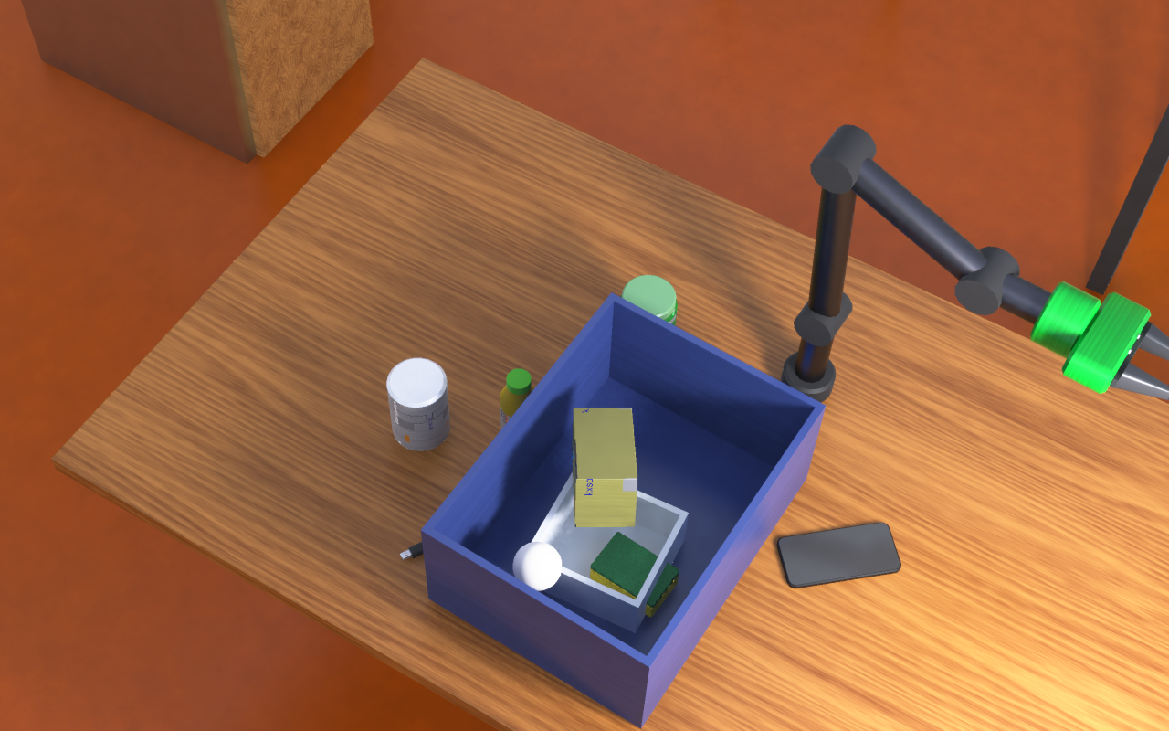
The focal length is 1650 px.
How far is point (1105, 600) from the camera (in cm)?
201.0
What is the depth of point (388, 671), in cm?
266.4
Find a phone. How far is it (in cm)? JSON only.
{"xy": [838, 555], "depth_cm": 202.6}
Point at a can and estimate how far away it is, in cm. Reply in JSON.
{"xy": [418, 404], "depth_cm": 201.5}
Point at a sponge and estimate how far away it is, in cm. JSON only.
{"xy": [632, 571], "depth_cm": 197.2}
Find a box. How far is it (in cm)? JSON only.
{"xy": [604, 467], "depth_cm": 189.9}
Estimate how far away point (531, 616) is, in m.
1.844
